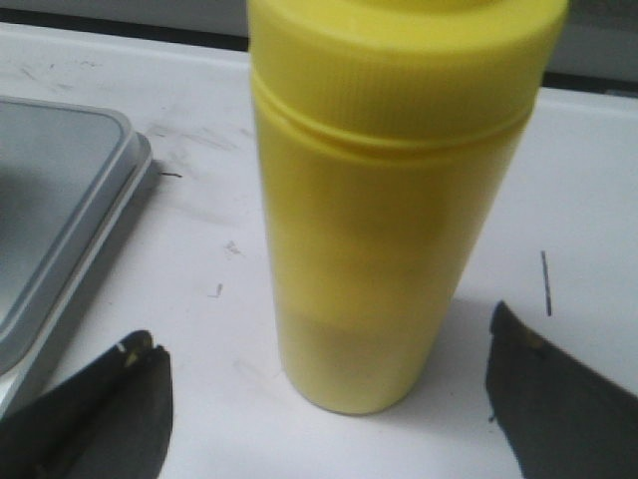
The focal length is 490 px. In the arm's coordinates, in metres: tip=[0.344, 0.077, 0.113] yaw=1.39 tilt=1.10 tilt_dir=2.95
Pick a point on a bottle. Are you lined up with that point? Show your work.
Bottle: at (395, 104)
Spot straight below the gripper: (329, 476)
Gap right in the image ~ 0.012 m
Gap up in the image ~ 0.017 m
Image right, in the arm's axes = (cos(yaw), sin(yaw)) = (cos(1.39), sin(1.39)) = (0.180, 0.984)
Image up, in the arm's axes = (-sin(yaw), cos(yaw)) = (-0.984, 0.180)
Move = gap right * image right + gap up * image up = 0.012 * (0.180, 0.984) + 0.017 * (-0.984, 0.180) = (-0.015, 0.015) m
New position = tip + move = (0.344, 0.077) + (-0.015, 0.015) = (0.329, 0.092) m
Distance to move = sqrt((-0.015)**2 + 0.015**2) = 0.021 m
Lined up (within 0.02 m)? 0.021 >= 0.02, so no
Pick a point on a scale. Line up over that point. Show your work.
Scale: at (74, 162)
Spot straight below the gripper: (329, 476)
Gap right in the image ~ -0.119 m
Gap up in the image ~ 0.131 m
Image right, in the arm's axes = (cos(yaw), sin(yaw)) = (cos(1.39), sin(1.39)) = (0.180, 0.984)
Image up, in the arm's axes = (-sin(yaw), cos(yaw)) = (-0.984, 0.180)
Move = gap right * image right + gap up * image up = -0.119 * (0.180, 0.984) + 0.131 * (-0.984, 0.180) = (-0.150, -0.094) m
New position = tip + move = (0.344, 0.077) + (-0.150, -0.094) = (0.194, -0.017) m
Distance to move = sqrt((-0.150)**2 + (-0.094)**2) = 0.177 m
Lined up before the move (within 0.02 m)? 0.177 >= 0.02, so no
